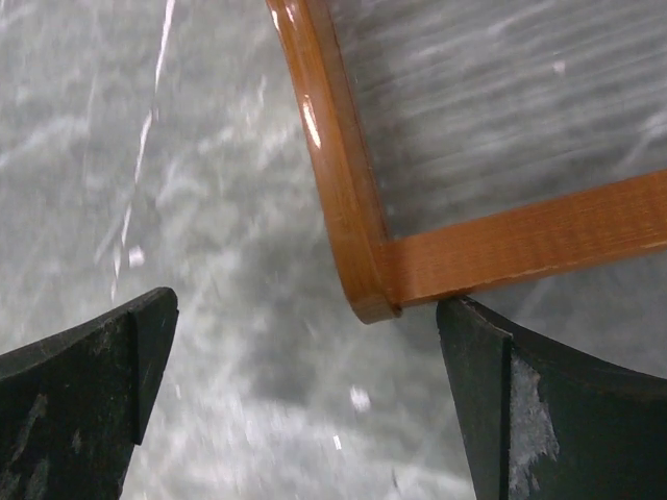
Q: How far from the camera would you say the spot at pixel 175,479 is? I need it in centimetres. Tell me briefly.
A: The camera is separated from the spot at pixel 175,479 by 18.0 centimeters.
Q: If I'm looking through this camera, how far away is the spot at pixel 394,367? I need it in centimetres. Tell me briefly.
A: Relative to the camera, the spot at pixel 394,367 sits at a depth of 15.8 centimeters.
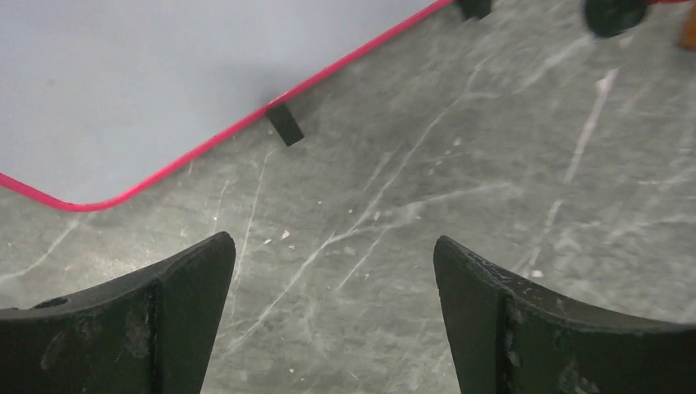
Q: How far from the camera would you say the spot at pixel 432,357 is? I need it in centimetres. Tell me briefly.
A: The camera is separated from the spot at pixel 432,357 by 27.9 centimeters.
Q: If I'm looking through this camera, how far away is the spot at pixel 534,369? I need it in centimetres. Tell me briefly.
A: Relative to the camera, the spot at pixel 534,369 sits at a depth of 6.8 centimeters.
